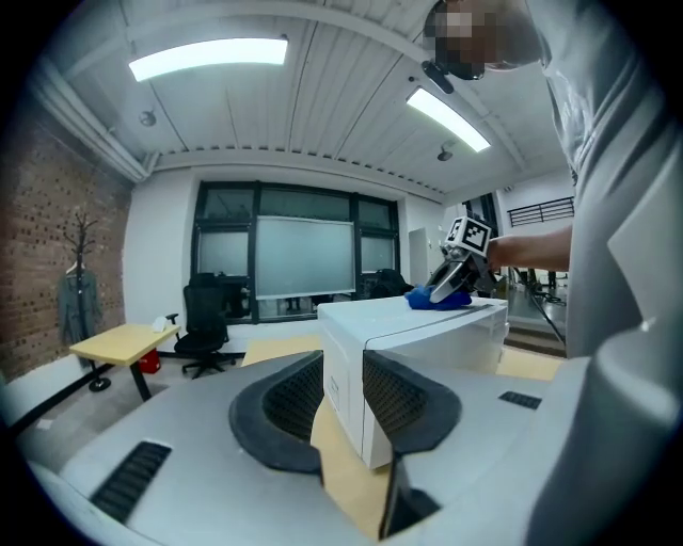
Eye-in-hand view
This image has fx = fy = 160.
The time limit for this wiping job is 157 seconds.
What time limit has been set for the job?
The time limit for the job is 157 seconds.
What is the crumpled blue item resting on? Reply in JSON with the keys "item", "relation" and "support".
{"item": "crumpled blue item", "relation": "on", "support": "white box-shaped object"}
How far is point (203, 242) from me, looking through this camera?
Estimated at 195.1 centimetres.
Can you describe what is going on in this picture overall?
This is a wide, fisheye view of an office-like room with a white ceiling, bright light panels, a brick wall and dark-framed windows. A person on the right is using a hand-held gripper with a square black-and-white marker on it to hold something blue on top of a white, box-shaped object. The jaws of the camera's own gripper are in the foreground.
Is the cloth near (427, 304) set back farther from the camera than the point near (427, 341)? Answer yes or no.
yes
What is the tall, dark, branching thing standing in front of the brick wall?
A coat rack
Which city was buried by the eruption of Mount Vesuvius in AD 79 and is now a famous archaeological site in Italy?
Pompeii was buried by the eruption of Mount Vesuvius in AD 79.
